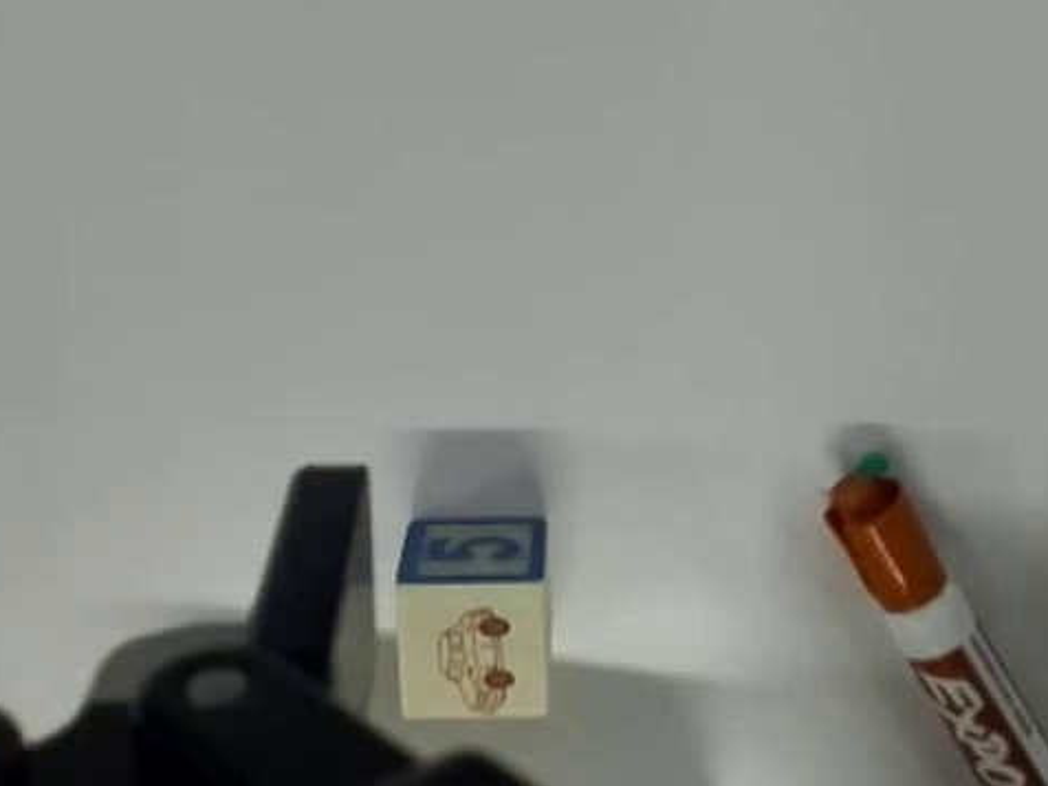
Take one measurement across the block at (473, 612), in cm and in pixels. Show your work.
Real size ≈ 4.0 cm
Edges: (473, 518), (473, 718)
Size in the image = 718 − 518 = 200 px
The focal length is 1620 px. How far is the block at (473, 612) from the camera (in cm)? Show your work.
Distance from the camera = focal length × real size / size in the image = 1620 × 4.0 / 200 = 32.4 cm
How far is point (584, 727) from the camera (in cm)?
35.8
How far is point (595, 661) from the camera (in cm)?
35.3
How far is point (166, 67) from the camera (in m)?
0.32
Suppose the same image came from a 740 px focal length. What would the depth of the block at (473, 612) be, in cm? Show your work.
Distance from the camera = focal length × real size / size in the image = 740 × 4.0 / 200 = 14.8 cm
